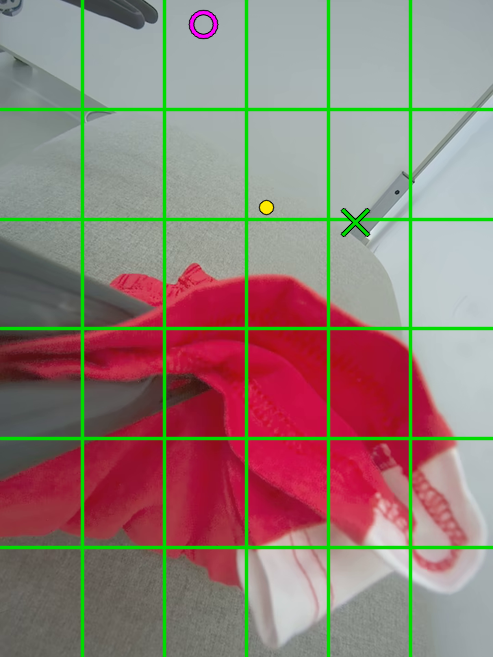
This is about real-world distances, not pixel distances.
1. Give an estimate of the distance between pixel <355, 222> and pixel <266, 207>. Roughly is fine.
approx. 565 millimetres
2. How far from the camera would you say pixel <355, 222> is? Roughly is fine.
approx. 965 millimetres
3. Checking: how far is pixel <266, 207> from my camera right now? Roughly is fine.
approx. 487 millimetres
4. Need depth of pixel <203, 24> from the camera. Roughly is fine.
approx. 768 millimetres
